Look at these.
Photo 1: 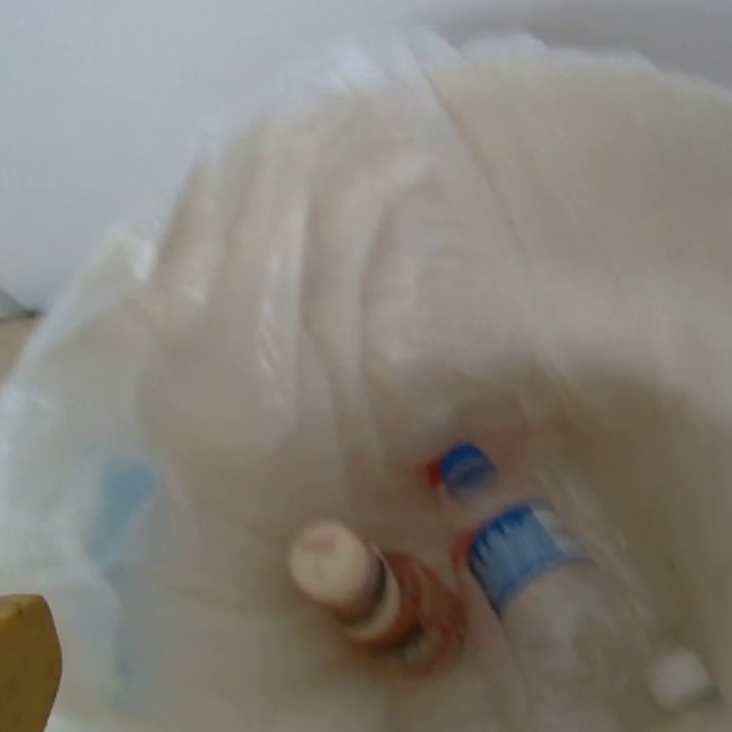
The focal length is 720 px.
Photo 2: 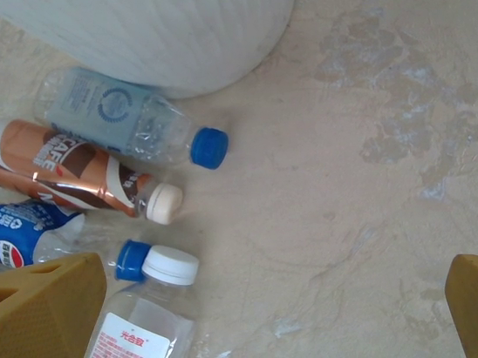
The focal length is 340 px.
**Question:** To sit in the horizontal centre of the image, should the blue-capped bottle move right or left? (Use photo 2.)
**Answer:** Right

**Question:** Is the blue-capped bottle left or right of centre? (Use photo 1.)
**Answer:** Right

